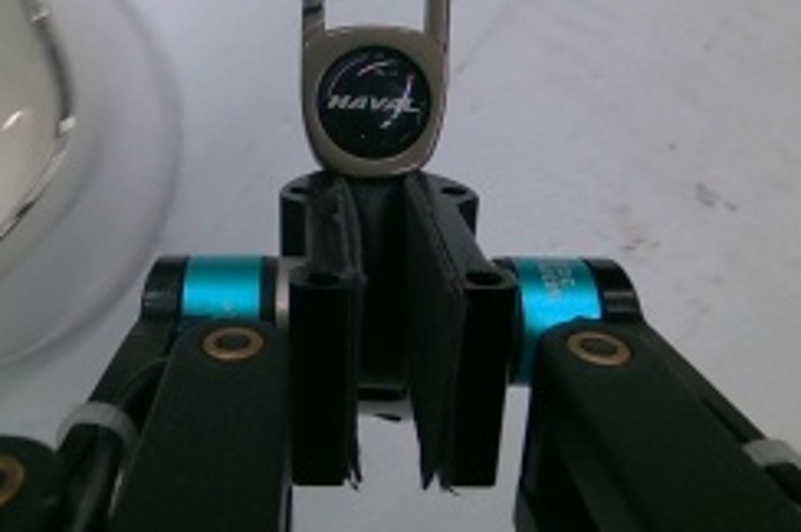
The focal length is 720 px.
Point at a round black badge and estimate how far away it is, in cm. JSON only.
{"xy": [372, 100], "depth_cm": 11.9}
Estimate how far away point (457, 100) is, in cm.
26.8
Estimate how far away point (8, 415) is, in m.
0.253
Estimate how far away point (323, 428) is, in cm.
8.4
